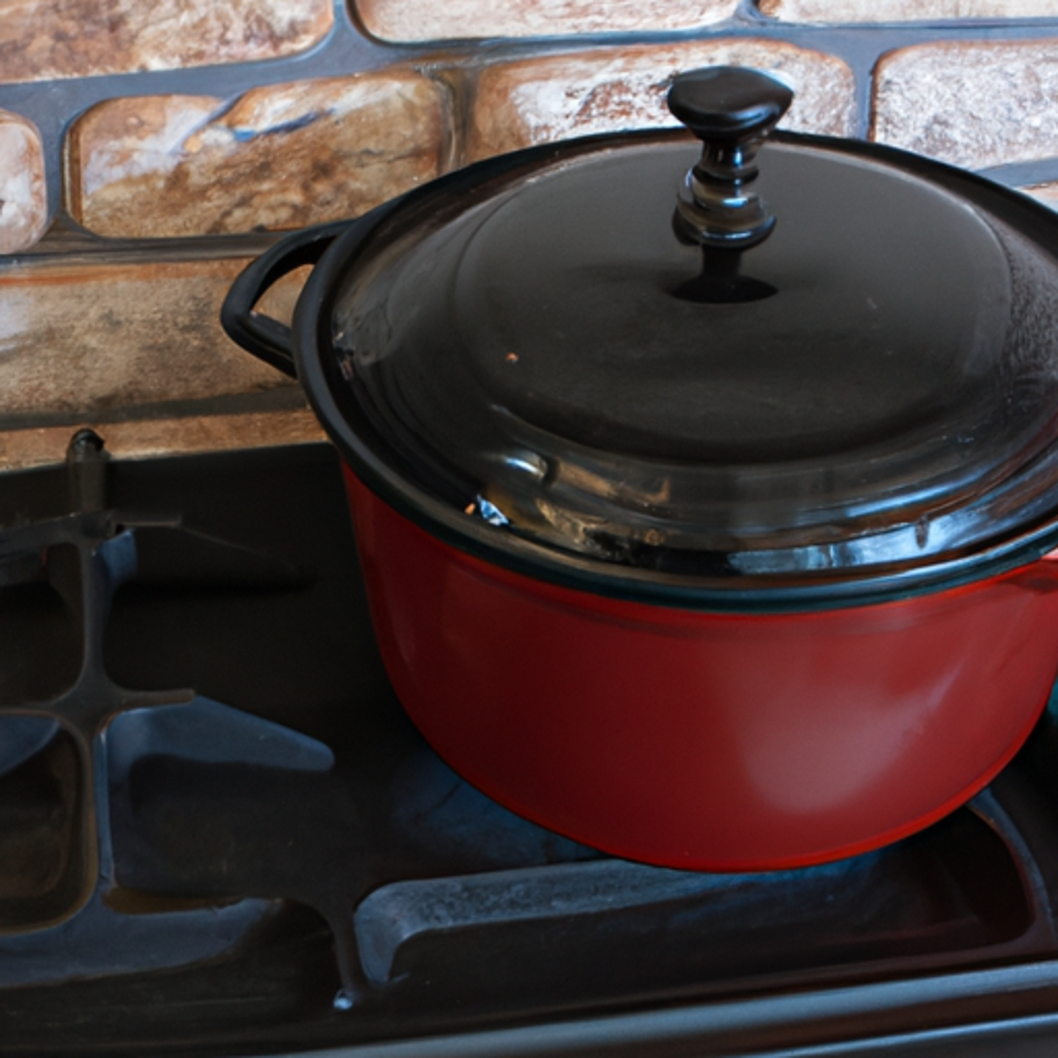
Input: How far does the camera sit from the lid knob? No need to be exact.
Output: 54 centimetres
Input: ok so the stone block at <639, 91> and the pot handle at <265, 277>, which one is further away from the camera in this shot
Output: The stone block
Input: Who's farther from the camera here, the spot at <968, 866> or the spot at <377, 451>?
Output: The spot at <968, 866>
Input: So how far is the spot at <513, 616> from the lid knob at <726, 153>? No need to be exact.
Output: 15 centimetres
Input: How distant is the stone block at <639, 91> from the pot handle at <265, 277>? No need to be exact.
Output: 20 centimetres
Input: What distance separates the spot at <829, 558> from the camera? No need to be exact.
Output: 49 centimetres
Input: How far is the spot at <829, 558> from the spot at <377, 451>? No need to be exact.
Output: 14 centimetres
